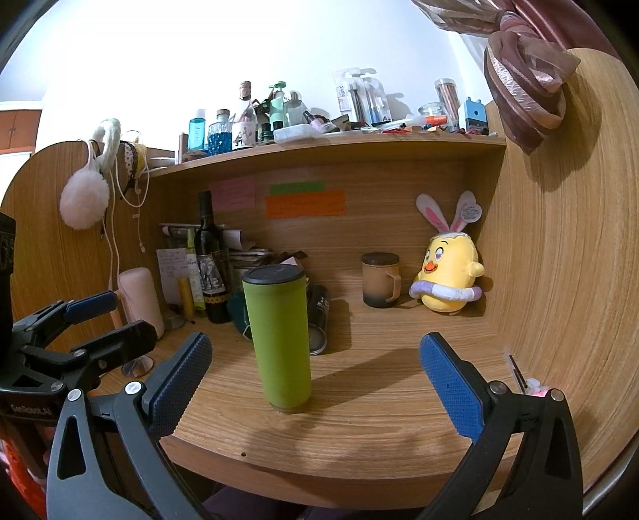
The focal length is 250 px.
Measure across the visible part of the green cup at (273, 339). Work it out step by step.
True span ~ 6.1 cm
Edges: (253, 343), (308, 334)
Span in the image = sqrt((308 - 253)**2 + (343 - 334)**2) = 56 px
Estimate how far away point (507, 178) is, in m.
0.324
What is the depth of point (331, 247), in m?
0.643
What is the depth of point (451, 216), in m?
0.556
